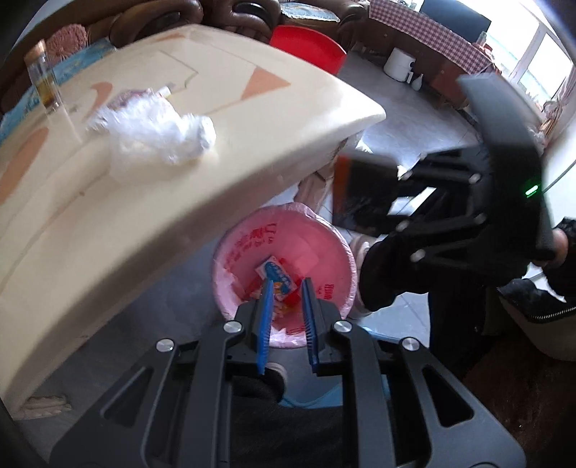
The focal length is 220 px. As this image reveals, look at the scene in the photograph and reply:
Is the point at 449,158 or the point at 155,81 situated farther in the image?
the point at 155,81

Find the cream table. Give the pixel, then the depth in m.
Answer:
(270, 119), 0.257 m

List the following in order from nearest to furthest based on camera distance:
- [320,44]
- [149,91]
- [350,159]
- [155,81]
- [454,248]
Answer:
[454,248], [350,159], [149,91], [155,81], [320,44]

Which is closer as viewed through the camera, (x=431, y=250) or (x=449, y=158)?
(x=431, y=250)

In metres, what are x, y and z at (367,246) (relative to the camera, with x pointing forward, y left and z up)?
(0.647, -0.243, -0.042)

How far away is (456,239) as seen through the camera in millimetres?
124

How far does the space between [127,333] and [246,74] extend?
74.3 cm

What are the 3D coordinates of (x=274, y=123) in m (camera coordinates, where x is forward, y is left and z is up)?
(0.254, 0.016, 0.136)

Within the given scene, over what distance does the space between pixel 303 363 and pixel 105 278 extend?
0.566m

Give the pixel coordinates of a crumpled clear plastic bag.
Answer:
[155,133]

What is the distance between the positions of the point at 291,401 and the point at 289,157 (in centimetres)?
48.4

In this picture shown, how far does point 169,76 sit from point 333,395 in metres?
0.683

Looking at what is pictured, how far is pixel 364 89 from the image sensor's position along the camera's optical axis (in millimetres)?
1293

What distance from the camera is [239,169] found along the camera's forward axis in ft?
0.706

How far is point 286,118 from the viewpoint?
0.862 ft

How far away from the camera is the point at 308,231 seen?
0.473 meters

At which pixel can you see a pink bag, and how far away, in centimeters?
(251, 237), 47.1 centimeters

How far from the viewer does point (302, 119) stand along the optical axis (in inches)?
10.52

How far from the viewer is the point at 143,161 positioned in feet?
0.662

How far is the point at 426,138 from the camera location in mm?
1175
